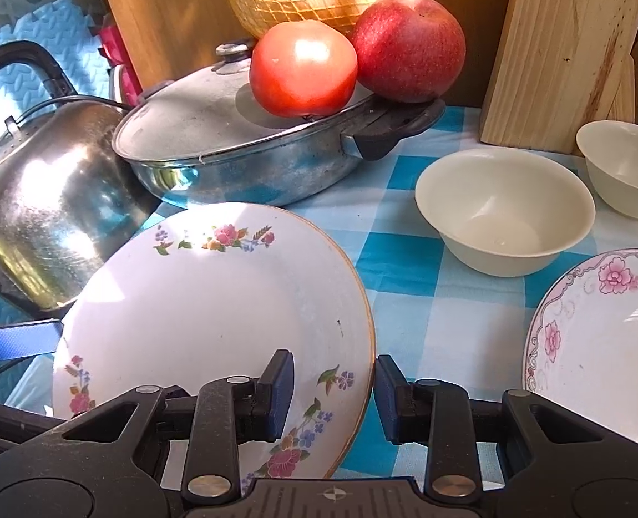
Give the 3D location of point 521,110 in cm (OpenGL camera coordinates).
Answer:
(17.8, 13.3, -32.1)

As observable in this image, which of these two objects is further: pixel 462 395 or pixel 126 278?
pixel 126 278

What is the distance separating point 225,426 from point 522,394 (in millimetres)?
65

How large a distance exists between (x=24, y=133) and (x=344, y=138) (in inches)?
12.43

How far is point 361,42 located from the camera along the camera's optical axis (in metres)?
0.247

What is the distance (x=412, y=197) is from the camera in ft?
1.041

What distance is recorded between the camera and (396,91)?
10.26 inches

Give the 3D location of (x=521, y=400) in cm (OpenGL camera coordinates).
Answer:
(4.5, -3.1, -8.0)

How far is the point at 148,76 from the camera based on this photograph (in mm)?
550

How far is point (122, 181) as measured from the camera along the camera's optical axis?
0.371 metres

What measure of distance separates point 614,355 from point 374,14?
0.833 ft

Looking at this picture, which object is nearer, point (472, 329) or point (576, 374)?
point (576, 374)

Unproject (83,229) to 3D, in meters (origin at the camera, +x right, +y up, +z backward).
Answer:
(-0.224, 0.029, -0.349)

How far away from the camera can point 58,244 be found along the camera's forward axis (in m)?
0.336

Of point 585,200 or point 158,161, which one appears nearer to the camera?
point 585,200

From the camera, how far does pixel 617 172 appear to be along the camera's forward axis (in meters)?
0.278

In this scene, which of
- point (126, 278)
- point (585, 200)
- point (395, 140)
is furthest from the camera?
point (395, 140)

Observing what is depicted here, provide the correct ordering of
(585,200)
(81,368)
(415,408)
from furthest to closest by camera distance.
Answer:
(585,200) > (81,368) > (415,408)

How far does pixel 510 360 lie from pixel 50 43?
74.1 cm

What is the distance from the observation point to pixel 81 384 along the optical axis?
0.163m

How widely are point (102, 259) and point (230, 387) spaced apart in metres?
0.334

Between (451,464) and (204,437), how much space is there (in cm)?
4.5

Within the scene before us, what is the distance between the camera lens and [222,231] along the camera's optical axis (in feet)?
0.612
